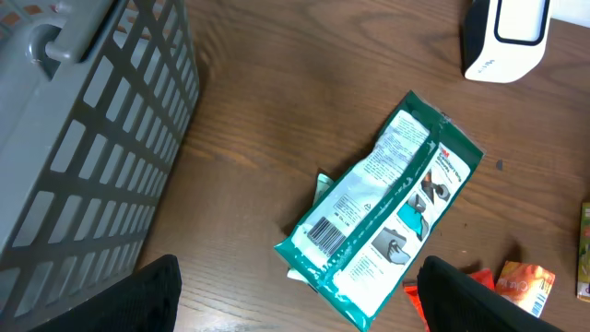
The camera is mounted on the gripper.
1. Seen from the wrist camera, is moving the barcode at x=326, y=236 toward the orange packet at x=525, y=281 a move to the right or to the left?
right
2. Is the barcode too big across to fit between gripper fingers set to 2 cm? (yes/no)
yes
